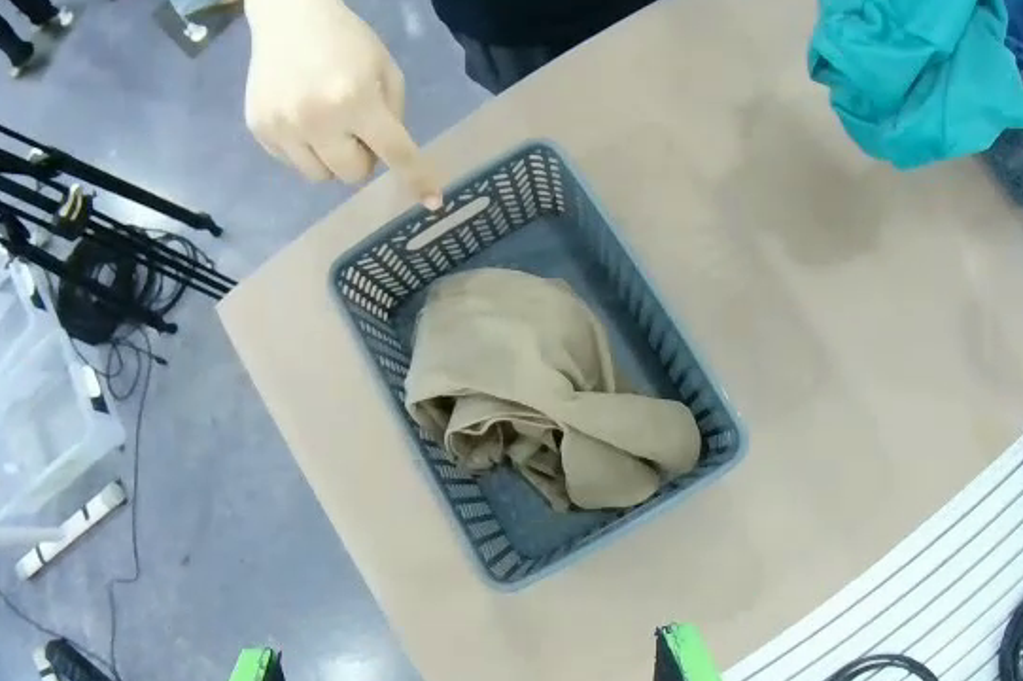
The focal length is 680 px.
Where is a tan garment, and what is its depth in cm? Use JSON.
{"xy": [511, 381], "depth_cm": 45.3}
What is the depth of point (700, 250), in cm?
60.4
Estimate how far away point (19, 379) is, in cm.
177.9
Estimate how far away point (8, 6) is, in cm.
224.1
